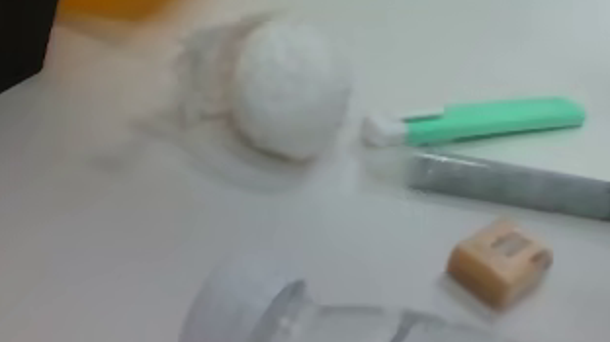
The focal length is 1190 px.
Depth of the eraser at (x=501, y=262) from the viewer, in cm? I'd estimate 39.3 centimetres.
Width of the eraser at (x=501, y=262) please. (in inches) About 1.0 inches, judging by the image.
